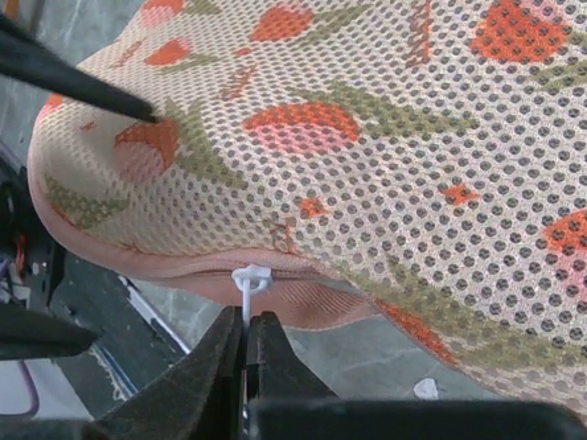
Seen from the camera, pixel 25,267 lies at a depth of 0.484 m.
Of pixel 41,258 and pixel 431,160, the one nearer the lens is pixel 431,160.
The distance of pixel 220,109 from pixel 579,127 is about 0.088 m.
Measured point to point, pixel 58,127 and pixel 25,267 are 0.347 m apart.
The distance separating pixel 431,160 and pixel 101,231 is roughly 0.093 m.
The range from the camera to pixel 101,231 is 0.162 m.
Of pixel 579,127 and pixel 58,127, the shallower in depth is pixel 579,127.
Looking through the camera, pixel 220,109 is about 0.157 m away.
